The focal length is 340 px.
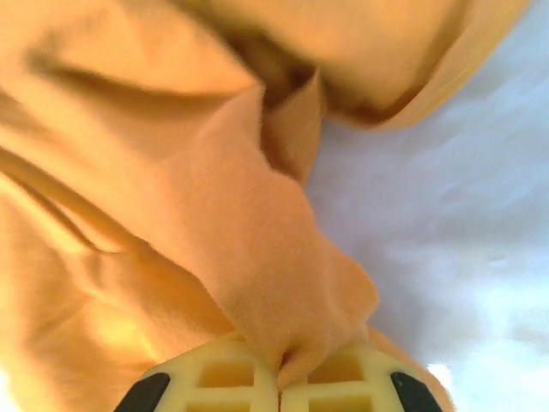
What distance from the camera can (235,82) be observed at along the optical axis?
0.149 meters

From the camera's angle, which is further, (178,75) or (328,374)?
(178,75)

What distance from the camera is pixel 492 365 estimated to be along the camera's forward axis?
5.99 inches

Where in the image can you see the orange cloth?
[240,215]

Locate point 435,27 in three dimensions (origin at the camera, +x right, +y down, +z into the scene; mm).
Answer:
(67, -76, 140)

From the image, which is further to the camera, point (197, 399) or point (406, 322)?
point (406, 322)

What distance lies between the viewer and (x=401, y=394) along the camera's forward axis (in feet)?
0.188

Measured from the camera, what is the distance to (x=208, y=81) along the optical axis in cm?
15.0

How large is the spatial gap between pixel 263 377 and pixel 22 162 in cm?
16.5

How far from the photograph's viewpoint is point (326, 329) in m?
0.079

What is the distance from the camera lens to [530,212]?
14.9 centimetres

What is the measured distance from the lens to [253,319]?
8.2cm

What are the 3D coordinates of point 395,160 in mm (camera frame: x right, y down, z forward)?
(57, -23, 157)

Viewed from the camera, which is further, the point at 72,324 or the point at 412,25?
the point at 72,324

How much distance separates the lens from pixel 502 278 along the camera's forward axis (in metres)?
0.151

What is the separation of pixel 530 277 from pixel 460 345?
0.044 meters

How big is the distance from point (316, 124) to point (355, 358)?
0.108 m

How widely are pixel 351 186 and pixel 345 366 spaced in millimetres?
102
